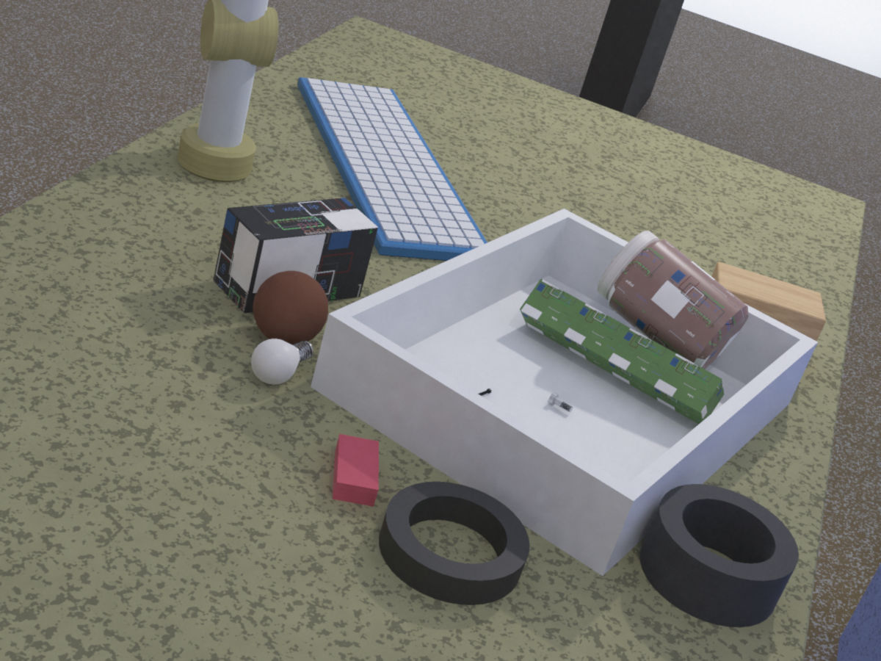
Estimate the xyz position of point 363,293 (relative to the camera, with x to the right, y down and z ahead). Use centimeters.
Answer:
(-7.6, -3.6, 131.8)

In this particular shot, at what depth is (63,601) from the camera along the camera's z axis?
2.862 feet

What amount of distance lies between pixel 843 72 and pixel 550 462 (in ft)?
15.349

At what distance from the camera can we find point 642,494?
1.014 m

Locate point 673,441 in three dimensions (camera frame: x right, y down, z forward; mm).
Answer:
(213, 101, 1225)

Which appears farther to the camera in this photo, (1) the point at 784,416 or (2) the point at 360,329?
(1) the point at 784,416

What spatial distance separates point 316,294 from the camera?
117.4 cm

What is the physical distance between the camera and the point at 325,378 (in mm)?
1143

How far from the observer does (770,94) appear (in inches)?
189.25

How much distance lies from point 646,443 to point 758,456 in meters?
0.117

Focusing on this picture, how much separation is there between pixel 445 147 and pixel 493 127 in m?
0.129

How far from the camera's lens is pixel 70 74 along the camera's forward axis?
3394 mm

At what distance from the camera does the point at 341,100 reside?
168.8 centimetres

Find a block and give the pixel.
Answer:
(356, 470)

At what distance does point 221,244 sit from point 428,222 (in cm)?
28.5

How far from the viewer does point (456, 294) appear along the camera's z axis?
4.188 ft

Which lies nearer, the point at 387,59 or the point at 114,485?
the point at 114,485

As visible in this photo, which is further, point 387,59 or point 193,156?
point 387,59
